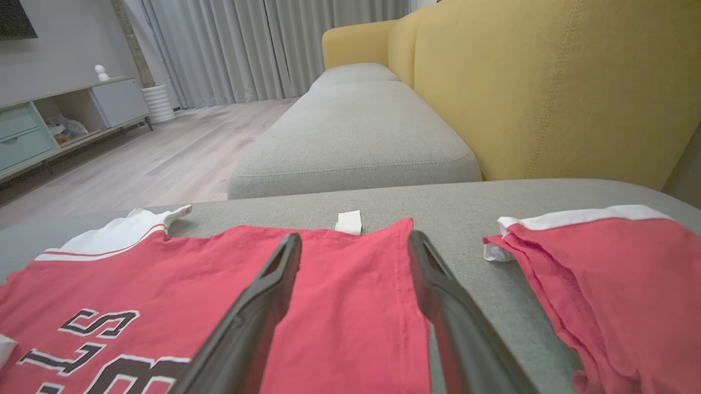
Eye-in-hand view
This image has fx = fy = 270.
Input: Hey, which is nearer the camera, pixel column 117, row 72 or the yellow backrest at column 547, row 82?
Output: For pixel column 117, row 72 versus the yellow backrest at column 547, row 82, closer to the camera is the yellow backrest at column 547, row 82.
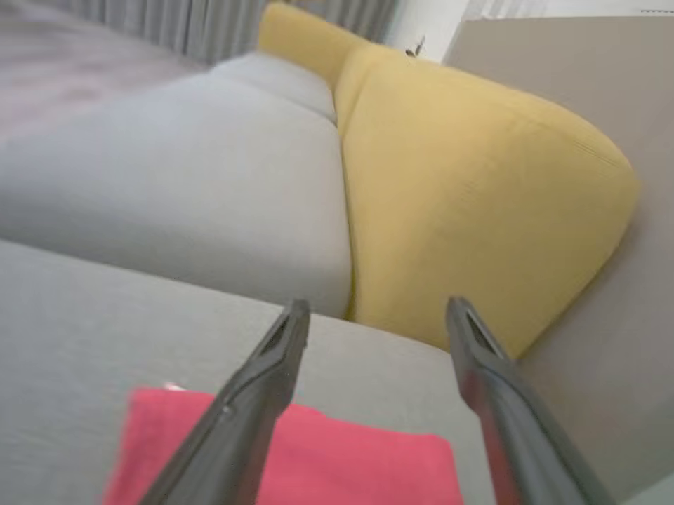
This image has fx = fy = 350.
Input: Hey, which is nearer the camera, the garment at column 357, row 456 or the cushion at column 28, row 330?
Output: For the garment at column 357, row 456 versus the cushion at column 28, row 330, closer to the camera is the garment.
